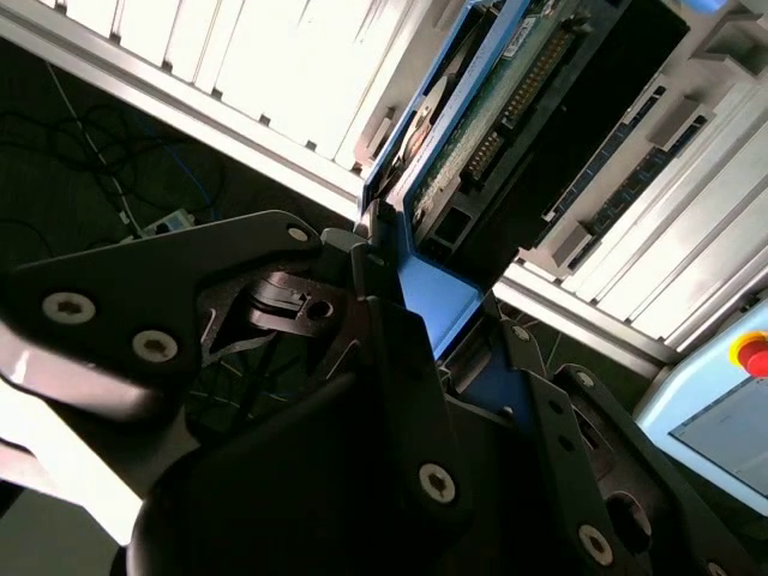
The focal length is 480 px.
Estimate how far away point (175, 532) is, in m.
0.05
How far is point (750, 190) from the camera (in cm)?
36.8
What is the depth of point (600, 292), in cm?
42.1
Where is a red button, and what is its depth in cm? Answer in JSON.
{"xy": [753, 354], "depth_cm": 37.9}
